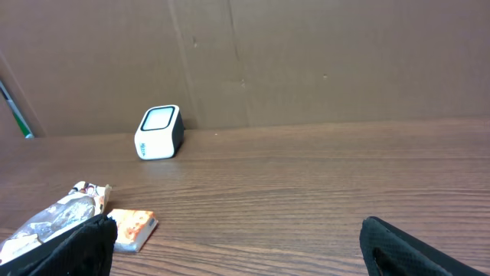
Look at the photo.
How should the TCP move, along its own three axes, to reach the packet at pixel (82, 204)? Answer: 0.260 metres left; 0.192 metres down; 0.242 metres forward
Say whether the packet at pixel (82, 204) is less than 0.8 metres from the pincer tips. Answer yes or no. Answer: yes
